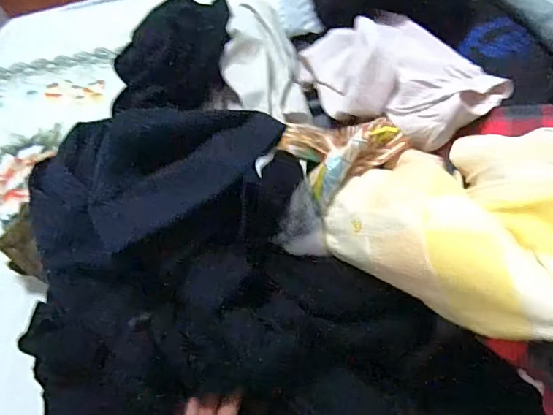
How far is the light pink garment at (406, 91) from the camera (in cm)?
56.0
